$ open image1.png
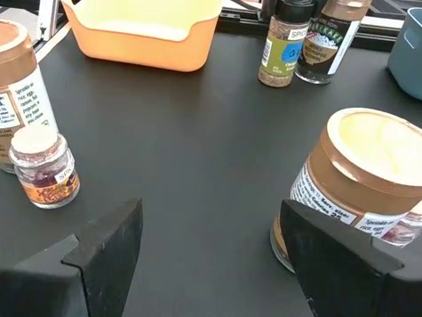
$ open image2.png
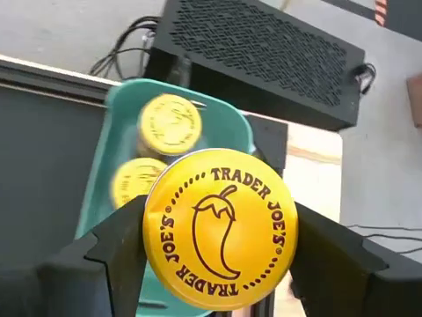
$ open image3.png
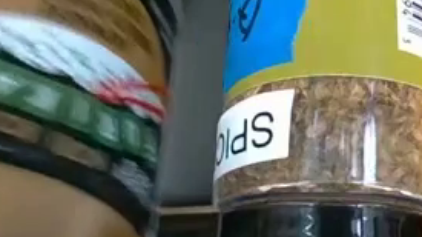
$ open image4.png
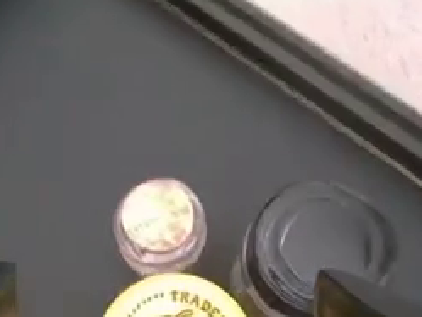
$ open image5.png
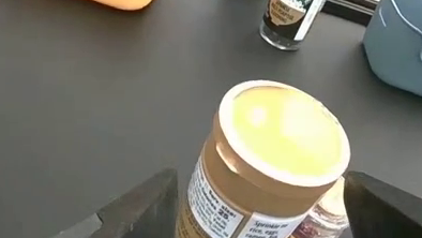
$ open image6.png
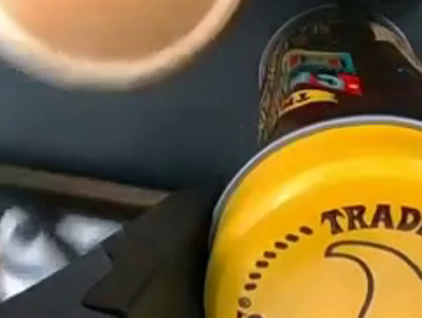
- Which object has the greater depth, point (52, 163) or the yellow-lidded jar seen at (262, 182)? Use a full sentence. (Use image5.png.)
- For point (52, 163) versus the yellow-lidded jar seen at (262, 182), the deeper object is point (52, 163).
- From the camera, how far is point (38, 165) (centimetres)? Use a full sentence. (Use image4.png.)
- The distance from the camera to point (38, 165) comes out to 28.8 cm.
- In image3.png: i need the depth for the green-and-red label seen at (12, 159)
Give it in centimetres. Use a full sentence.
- The distance from the camera to the green-and-red label seen at (12, 159) comes out to 9.1 cm.
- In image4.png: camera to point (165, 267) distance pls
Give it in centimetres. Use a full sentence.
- The distance from the camera to point (165, 267) is 22.8 cm.
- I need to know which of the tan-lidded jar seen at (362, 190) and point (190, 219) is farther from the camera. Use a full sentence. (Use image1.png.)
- Between the tan-lidded jar seen at (362, 190) and point (190, 219), the one lying at greater depth is point (190, 219).
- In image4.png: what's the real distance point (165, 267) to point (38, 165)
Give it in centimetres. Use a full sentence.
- Between point (165, 267) and point (38, 165), the distance is 10.4 cm.
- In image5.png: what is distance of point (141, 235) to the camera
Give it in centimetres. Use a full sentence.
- Measured from the camera, point (141, 235) is 7.5 cm away.
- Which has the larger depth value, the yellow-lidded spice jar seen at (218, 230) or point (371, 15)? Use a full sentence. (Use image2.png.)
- Given the yellow-lidded spice jar seen at (218, 230) and point (371, 15), the farther one from the lens is point (371, 15).
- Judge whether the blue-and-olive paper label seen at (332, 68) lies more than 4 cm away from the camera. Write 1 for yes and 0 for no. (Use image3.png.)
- 1
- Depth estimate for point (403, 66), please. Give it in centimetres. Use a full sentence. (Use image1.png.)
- From where the picture was taken, point (403, 66) is about 42.2 cm away.
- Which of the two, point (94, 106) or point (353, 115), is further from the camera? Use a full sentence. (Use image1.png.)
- Of point (94, 106) and point (353, 115), the one farther from the camera is point (94, 106).
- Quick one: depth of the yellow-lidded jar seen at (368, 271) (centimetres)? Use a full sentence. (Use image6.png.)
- From the lens, the yellow-lidded jar seen at (368, 271) is about 7.8 cm away.
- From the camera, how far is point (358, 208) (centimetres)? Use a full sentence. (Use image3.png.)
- Point (358, 208) lies at roughly 7.8 cm from the camera.
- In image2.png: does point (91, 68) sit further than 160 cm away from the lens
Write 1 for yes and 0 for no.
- 0
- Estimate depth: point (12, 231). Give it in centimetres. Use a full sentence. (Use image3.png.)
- Looking through the camera, point (12, 231) is about 8.3 cm away.
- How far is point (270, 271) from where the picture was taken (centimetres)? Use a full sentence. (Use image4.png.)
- The distance from the camera to point (270, 271) comes out to 17.0 cm.
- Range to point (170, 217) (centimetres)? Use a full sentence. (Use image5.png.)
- Seen from the camera, point (170, 217) lies at a depth of 9.6 cm.
